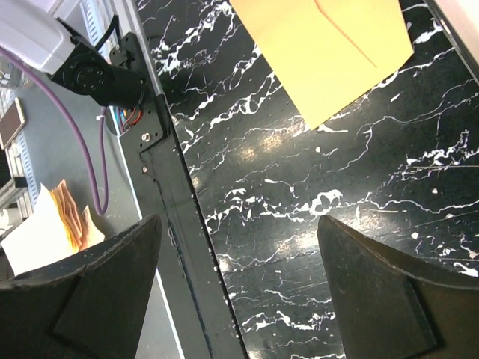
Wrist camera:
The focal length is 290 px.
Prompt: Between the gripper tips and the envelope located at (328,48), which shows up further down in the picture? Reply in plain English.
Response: In the picture, the gripper tips appear further down.

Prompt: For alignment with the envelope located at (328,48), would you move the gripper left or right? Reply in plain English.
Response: With the gripper as reference, the envelope located at (328,48) sits to the right.

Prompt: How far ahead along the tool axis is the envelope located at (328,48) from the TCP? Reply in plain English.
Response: Moving straight along its axis, the tool tip reaches the level of the envelope located at (328,48) after 0.249 m.

